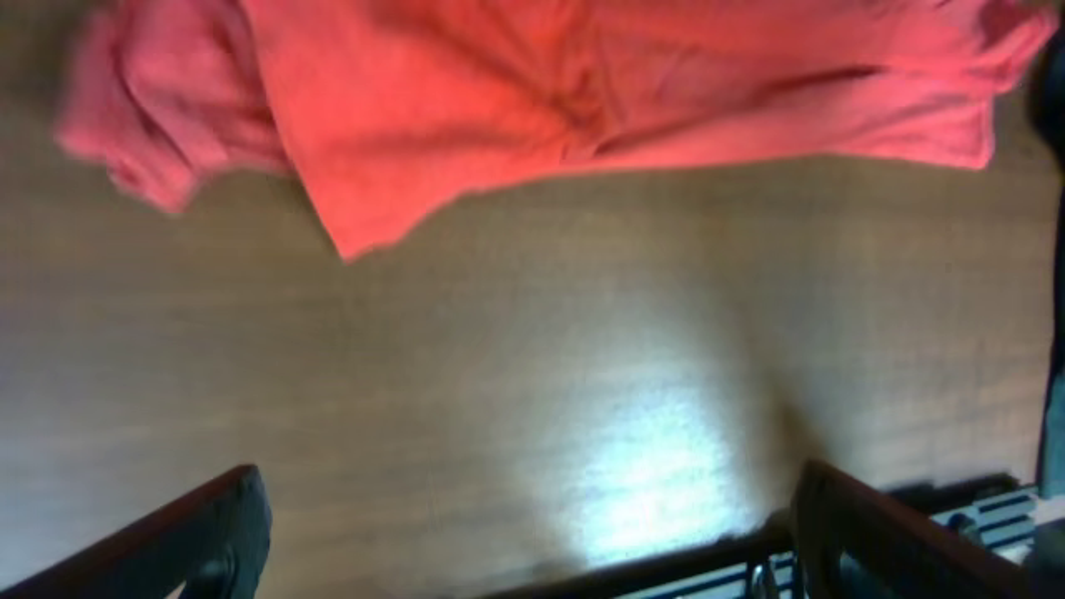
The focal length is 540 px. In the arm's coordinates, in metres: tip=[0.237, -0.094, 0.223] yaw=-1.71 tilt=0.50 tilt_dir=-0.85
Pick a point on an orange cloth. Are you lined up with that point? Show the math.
Orange cloth: pixel (435, 100)
Spot straight below the gripper: (396, 324)
Error right in the image ≈ 0.017 m
Error up in the image ≈ 0.122 m
Image right, in the arm's axes = (cos(yaw), sin(yaw)) = (cos(-1.71), sin(-1.71)) = (-0.139, -0.990)
Image up, in the arm's axes = (-sin(yaw), cos(yaw)) = (0.990, -0.139)
Move = error right · image right + error up · image up = 0.017 · (-0.139, -0.990) + 0.122 · (0.990, -0.139) = (0.118, -0.034) m
Target = tip + move = (0.237, -0.094) + (0.118, -0.034) = (0.355, -0.128) m
Length of the move = √(0.118² + (-0.034)²) = 0.123 m
Lined up (within 0.02 m)? 0.123 ≥ 0.02, so no
